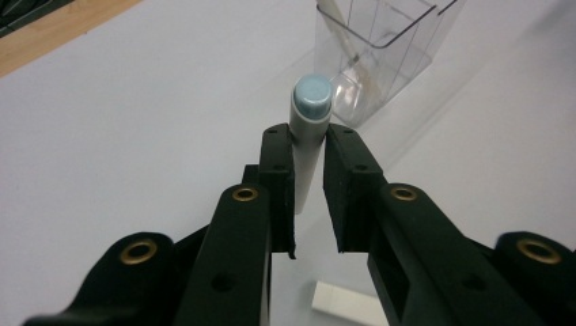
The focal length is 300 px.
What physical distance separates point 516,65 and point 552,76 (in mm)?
34

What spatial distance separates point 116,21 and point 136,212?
0.846 feet

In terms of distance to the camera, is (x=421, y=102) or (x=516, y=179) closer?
(x=516, y=179)

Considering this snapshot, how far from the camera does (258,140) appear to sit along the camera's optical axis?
0.932ft

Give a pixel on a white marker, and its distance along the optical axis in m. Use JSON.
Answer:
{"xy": [309, 129], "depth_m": 0.104}

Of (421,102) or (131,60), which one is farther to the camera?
(131,60)

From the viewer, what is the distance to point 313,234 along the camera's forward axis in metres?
0.244

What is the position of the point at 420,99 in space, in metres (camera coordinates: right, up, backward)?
(0.133, 0.064, -0.295)

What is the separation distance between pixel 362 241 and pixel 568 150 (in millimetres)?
294

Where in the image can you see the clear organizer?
[376, 50]

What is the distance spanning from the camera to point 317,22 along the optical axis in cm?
21.8

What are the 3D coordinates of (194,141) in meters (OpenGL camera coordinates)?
(-0.091, 0.021, -0.287)

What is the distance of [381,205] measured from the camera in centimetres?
7.6

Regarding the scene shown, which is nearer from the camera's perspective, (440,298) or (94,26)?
(440,298)

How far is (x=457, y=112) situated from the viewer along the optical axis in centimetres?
28.7

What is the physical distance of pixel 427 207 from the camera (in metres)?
0.071

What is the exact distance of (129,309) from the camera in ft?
0.157

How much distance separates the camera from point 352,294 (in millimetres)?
207

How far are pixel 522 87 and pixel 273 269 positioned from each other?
0.303 m
